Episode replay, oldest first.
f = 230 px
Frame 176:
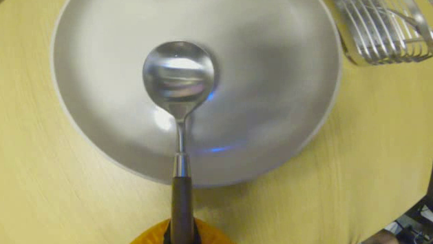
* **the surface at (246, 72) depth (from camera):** 16.4 centimeters
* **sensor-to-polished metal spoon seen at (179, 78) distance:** 14.4 centimeters
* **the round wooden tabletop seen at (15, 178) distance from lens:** 15.7 centimeters
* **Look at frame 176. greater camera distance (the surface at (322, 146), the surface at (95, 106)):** the surface at (322, 146)
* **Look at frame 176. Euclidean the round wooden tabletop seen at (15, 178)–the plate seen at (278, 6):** 30.9 centimeters
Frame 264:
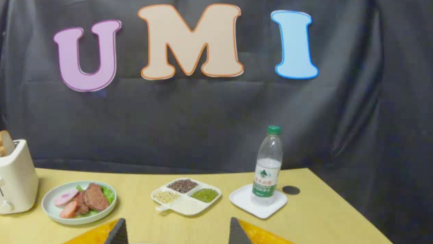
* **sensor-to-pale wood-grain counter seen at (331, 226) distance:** 44.2 centimeters
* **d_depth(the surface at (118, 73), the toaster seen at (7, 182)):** 40.1 centimeters
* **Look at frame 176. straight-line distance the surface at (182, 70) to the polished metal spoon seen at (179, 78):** 0.6 centimeters
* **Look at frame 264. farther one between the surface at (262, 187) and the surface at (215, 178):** the surface at (215, 178)
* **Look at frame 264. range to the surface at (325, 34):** 76.9 centimeters
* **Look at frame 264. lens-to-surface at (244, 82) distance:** 79.2 centimeters
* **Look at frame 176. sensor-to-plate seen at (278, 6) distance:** 15.7 centimeters
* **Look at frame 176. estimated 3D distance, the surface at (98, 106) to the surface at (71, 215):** 12.9 centimeters
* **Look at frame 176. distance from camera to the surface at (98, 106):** 14.8 centimeters
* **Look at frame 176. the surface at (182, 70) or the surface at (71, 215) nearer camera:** the surface at (182, 70)
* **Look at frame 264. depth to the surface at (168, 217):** 48.0 centimeters
